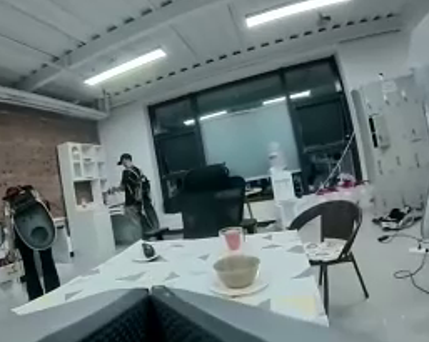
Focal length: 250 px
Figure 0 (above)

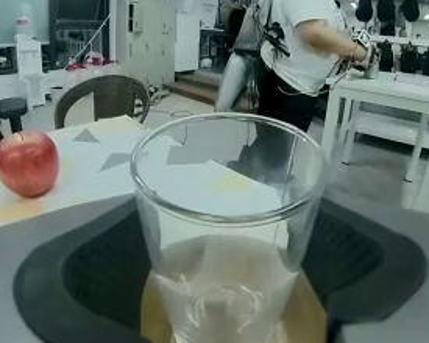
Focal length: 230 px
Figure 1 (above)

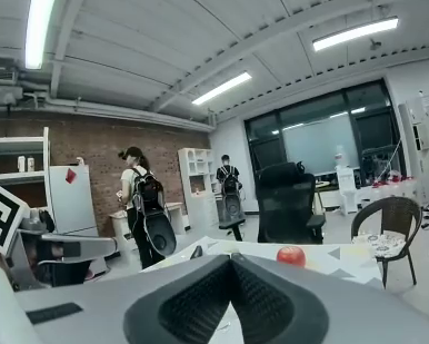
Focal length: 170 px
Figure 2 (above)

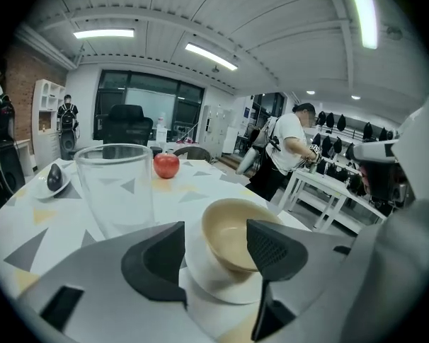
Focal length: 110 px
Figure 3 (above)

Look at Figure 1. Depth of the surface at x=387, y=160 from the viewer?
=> 6.1 ft
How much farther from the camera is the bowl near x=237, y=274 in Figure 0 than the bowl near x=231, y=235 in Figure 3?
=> 1.4 ft
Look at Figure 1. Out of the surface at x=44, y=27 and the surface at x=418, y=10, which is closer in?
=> The surface at x=418, y=10
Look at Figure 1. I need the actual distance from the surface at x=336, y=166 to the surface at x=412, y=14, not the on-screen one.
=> 4.6 ft
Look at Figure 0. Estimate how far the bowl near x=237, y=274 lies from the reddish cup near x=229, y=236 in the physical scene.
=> 1.0 ft
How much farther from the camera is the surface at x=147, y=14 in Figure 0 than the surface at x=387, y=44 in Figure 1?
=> 3.3 ft
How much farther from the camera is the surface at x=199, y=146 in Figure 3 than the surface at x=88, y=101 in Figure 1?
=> 3.5 ft
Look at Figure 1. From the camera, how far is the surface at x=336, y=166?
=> 6.0 ft
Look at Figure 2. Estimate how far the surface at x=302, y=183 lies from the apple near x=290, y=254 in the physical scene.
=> 3.0 ft
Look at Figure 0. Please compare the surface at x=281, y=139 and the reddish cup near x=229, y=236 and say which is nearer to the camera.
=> The reddish cup near x=229, y=236
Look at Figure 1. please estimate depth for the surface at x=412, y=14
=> 4.0 ft
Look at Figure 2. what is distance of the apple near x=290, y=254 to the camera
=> 1.3 ft
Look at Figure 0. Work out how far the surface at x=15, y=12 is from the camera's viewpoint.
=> 5.7 ft
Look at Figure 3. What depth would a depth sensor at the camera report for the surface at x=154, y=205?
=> 0.6 ft
